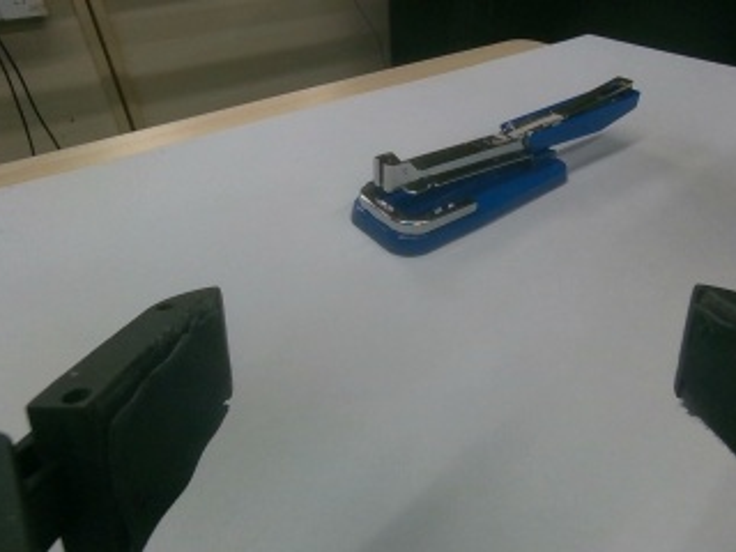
Find a stapler. Give the pixel, then the depth in millimetres. If it isn't there, say "n/a".
(488, 173), 277 mm

What's the distance between the spot at pixel (40, 219) and the spot at pixel (233, 313) (millimetres)?
152

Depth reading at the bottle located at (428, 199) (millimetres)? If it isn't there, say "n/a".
n/a

I need to know: is the spot at pixel (576, 316) nearer the camera than the spot at pixel (139, 463) is?
no

